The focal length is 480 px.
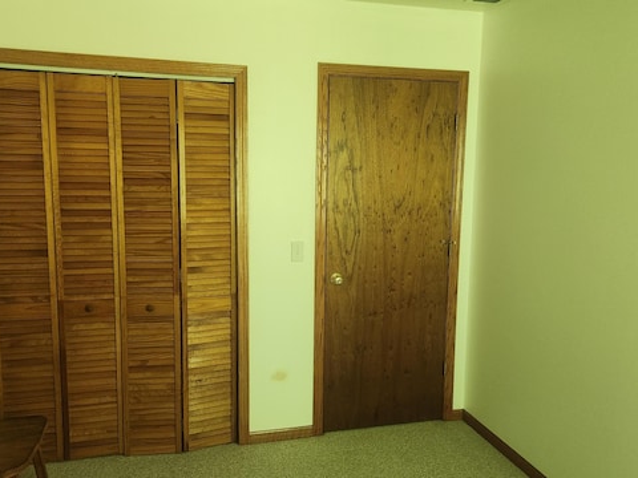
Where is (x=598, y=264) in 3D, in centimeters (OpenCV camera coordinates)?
(115, 11, 199)

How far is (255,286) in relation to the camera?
8.54ft

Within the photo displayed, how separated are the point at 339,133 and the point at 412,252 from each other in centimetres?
80

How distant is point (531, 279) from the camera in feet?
7.86

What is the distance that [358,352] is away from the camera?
279cm

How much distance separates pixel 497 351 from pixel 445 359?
356mm

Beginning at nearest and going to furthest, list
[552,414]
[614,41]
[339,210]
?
[614,41]
[552,414]
[339,210]

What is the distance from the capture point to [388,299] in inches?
110

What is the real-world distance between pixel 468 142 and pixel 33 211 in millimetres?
2325

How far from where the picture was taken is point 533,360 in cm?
238

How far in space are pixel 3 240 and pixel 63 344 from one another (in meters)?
0.57

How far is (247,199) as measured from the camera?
253cm

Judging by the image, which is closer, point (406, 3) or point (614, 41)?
point (614, 41)

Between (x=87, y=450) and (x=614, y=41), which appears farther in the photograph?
(x=87, y=450)

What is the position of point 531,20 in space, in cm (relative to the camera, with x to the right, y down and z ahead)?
(104, -107, 236)

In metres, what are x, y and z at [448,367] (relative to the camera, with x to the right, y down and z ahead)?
(0.79, 0.78, 2.93)

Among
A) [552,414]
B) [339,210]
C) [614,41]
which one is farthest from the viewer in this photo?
[339,210]

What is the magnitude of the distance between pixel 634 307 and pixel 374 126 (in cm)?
151

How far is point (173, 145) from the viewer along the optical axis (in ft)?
7.87

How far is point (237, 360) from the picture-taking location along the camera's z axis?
2.62 m

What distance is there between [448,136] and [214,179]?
1.35 m

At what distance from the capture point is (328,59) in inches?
101

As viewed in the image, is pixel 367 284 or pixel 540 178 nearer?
pixel 540 178
